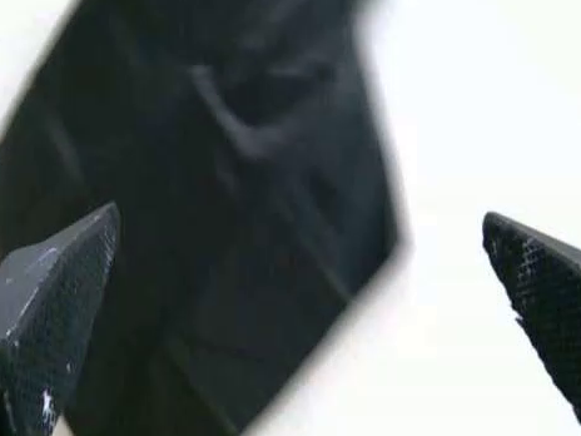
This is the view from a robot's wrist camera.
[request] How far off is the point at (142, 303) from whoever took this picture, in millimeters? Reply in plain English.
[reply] The depth is 329 mm.
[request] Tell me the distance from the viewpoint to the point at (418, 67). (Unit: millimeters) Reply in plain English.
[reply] Roughly 324 mm from the viewpoint.
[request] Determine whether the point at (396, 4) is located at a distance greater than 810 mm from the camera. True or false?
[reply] false
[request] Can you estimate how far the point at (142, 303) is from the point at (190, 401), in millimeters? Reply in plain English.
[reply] roughly 72 mm
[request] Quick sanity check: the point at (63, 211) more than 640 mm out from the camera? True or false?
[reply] false
